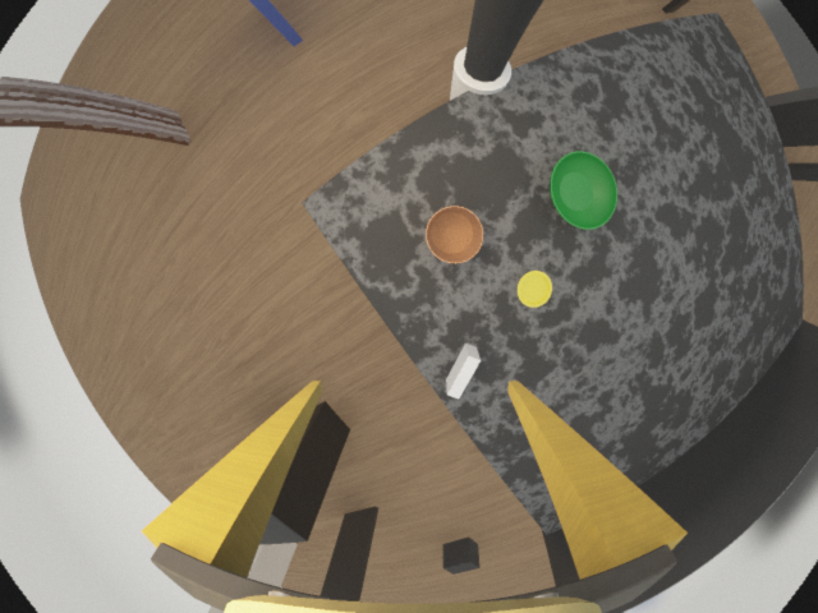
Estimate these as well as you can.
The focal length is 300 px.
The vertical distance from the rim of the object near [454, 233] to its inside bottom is 6.4 cm.
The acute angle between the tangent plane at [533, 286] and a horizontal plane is 0 deg.
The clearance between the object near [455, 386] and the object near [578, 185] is 24.9 cm.
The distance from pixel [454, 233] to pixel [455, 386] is 24.0 cm.
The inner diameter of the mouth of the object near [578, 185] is 11.6 cm.
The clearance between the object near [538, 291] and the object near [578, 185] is 8.9 cm.
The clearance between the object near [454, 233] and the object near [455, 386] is 14.5 cm.
